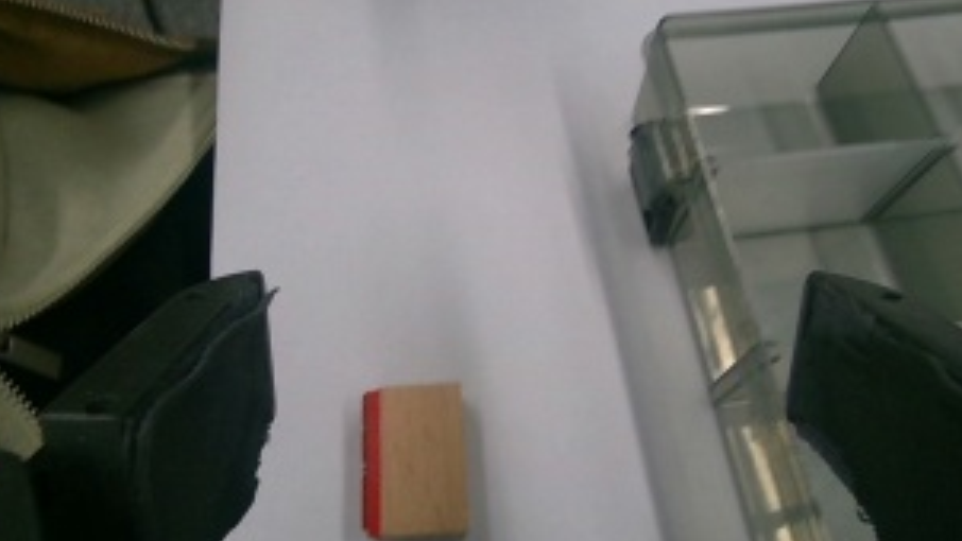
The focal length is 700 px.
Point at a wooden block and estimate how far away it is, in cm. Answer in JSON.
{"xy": [415, 501], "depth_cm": 16.0}
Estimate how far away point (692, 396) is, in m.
0.187
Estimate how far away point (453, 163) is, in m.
0.218
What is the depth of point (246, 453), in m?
0.088
